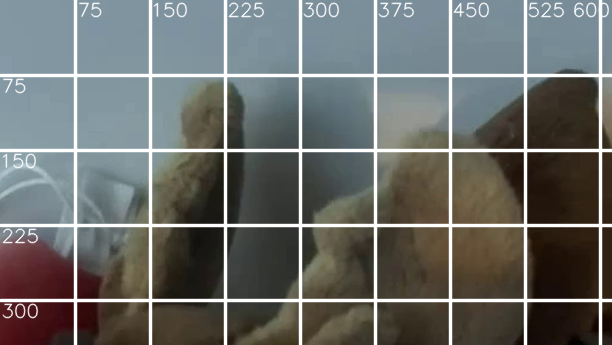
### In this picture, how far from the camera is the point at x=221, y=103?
7.3 inches or so.

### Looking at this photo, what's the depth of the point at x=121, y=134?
Roughly 8.4 inches from the viewpoint.

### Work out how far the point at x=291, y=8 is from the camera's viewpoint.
Maybe 8.6 inches.

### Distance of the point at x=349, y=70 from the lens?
I'd say 9.0 inches.

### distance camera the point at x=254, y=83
Roughly 8.7 inches from the viewpoint.

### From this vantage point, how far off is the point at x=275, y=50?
It's 8.7 inches away.

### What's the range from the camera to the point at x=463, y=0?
Somewhere near 9.1 inches.

